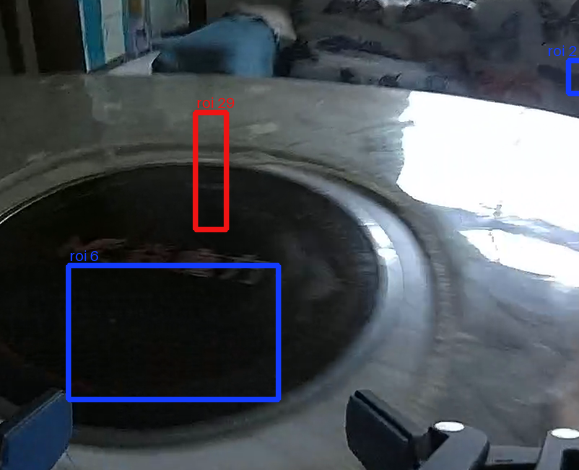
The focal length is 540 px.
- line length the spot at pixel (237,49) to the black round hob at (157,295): 46.4in
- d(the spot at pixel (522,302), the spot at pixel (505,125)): 10.8in
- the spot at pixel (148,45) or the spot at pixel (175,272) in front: the spot at pixel (175,272)
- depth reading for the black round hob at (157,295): 9.6in
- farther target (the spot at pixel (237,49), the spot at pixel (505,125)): the spot at pixel (237,49)
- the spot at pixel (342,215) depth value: 12.3in
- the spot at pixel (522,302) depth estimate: 9.6in
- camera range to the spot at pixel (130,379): 7.8in
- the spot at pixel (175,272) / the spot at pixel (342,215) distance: 4.2in
